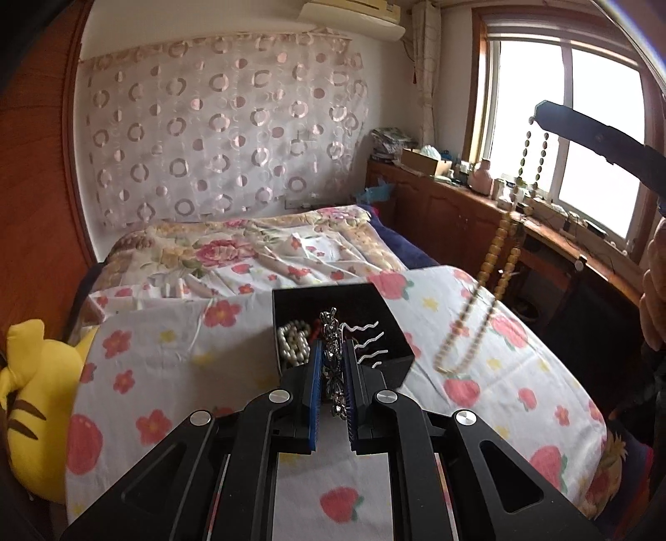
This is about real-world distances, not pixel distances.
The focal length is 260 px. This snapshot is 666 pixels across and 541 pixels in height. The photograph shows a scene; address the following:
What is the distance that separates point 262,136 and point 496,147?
180.2cm

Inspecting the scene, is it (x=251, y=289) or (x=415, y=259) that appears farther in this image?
(x=415, y=259)

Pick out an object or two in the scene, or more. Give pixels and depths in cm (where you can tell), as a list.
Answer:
- black box (386, 316): 28.2 cm
- silver chain (330, 333)
- bead necklace (499, 246)
- pearl string (293, 339)
- bed (158, 354): 25.7 cm

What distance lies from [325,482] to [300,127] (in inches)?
81.63

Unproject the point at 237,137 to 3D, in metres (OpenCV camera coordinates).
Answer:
(-0.698, -1.064, 1.568)

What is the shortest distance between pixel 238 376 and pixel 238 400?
0.030 metres

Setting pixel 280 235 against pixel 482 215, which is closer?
pixel 280 235

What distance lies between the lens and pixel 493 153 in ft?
4.982

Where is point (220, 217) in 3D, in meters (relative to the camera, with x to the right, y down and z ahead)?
(-0.890, -0.519, 1.858)

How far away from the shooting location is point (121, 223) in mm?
1466

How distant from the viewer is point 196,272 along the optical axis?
845 millimetres

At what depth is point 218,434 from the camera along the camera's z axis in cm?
6.3

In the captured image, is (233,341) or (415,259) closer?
(233,341)

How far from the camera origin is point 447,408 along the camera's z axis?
9.24 inches

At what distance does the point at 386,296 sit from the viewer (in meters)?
0.395

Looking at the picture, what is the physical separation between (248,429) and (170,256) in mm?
1075

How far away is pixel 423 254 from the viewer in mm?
1103

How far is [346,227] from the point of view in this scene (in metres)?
1.256
